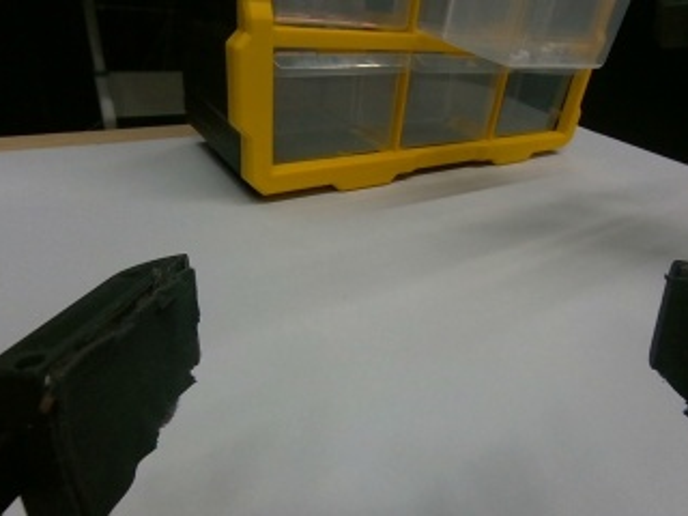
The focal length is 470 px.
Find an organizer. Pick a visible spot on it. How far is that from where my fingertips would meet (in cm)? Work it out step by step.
Where the fingertips would meet: at (420, 289), depth ≈ 11.4 cm
Organizer: at (338, 102), depth ≈ 35.5 cm
Forward = object depth − fingertip depth = 35.5 − 11.4 = 24.1 cm
Right of the fingertips ≈ -4.2 cm
Down from the fingertips ≈ -12.6 cm
Straight-line distance = √(forward² + right² + down²) = √(24.1² + (-4.2)² + (-12.6)²) = 27.5 cm
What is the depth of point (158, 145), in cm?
41.5
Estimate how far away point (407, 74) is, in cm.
37.4
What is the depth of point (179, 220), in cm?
31.2
